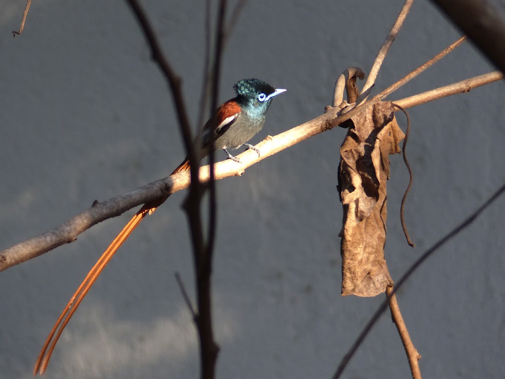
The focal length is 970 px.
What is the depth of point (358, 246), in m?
0.675
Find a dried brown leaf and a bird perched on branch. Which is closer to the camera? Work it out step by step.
Dried brown leaf: at (366, 197), depth: about 68.4 cm
Bird perched on branch: at (225, 139), depth: about 90.1 cm
Depths: 68.4 < 90.1
Closer: dried brown leaf
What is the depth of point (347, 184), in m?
0.691
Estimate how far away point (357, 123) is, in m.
0.700
